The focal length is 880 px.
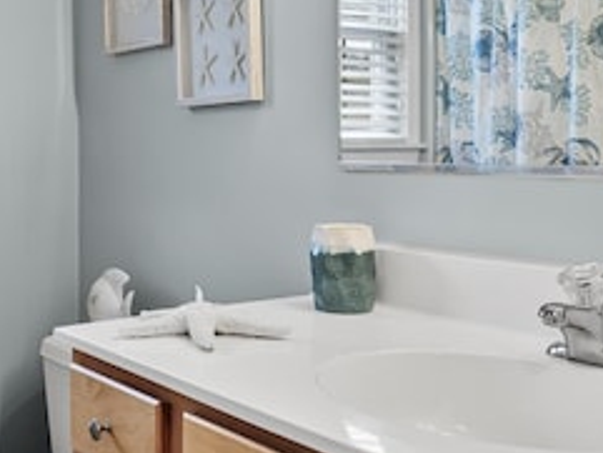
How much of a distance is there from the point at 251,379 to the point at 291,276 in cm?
74

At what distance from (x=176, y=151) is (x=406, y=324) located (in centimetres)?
93

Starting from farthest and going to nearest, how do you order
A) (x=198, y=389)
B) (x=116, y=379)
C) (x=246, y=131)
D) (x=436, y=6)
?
(x=246, y=131)
(x=436, y=6)
(x=116, y=379)
(x=198, y=389)

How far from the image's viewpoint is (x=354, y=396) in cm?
122

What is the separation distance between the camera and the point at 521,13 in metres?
1.43

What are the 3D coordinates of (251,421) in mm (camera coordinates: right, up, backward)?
(-61, -223, -1031)

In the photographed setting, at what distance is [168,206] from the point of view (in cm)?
221

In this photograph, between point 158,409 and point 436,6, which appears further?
point 436,6

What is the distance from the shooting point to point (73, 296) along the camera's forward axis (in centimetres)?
259

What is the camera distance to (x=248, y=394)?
1060mm

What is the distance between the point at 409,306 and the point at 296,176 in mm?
424

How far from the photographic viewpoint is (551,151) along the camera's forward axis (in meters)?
1.40

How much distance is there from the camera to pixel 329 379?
1.18m

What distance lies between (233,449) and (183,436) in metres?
0.11

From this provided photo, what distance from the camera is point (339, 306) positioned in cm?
153

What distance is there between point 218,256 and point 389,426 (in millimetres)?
1169

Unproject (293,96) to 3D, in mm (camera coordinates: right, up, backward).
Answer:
(-20, 274, -1840)

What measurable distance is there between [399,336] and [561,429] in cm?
27

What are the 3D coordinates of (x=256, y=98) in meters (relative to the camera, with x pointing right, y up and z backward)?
(-0.10, 0.28, -1.90)

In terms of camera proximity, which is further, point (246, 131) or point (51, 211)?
point (51, 211)

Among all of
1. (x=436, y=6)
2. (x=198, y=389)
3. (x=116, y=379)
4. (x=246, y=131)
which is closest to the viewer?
(x=198, y=389)

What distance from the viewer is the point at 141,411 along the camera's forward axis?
1216mm
